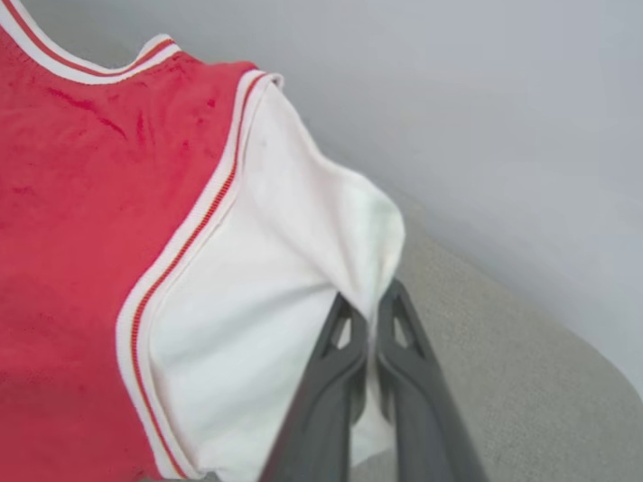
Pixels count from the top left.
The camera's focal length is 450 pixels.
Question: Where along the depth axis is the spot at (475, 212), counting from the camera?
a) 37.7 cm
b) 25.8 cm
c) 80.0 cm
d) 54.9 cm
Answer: d

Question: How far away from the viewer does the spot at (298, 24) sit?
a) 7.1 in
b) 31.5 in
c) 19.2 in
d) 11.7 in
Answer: c

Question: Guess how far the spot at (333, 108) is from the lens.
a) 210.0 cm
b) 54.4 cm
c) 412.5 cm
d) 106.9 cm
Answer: b

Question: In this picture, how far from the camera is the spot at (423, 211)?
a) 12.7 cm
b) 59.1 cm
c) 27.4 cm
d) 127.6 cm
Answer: b

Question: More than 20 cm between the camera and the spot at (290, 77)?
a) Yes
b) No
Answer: a

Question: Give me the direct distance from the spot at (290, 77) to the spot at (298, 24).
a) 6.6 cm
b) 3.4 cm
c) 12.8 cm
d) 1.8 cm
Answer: a

